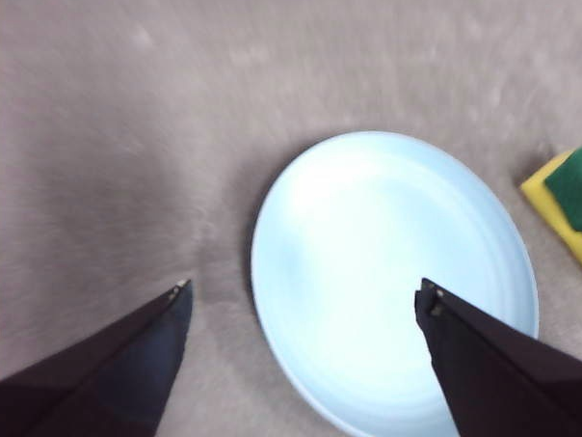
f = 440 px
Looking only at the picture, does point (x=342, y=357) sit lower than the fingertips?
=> Yes.
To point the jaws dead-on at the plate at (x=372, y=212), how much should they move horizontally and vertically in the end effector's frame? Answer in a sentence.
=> The alignment correction needed for the plate at (x=372, y=212) in the end effector's frame is 4.8 cm right and 4.4 cm down.
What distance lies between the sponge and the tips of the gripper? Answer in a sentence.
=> The distance from the fingertips to the sponge is 30.5 cm.
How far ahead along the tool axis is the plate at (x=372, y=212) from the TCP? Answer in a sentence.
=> Measured along the approach axis, the fingertips are short of the plate by 18.1 cm.
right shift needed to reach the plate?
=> yes
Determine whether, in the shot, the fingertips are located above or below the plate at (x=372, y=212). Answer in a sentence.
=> In the shot, the fingertips are below the plate at (x=372, y=212).
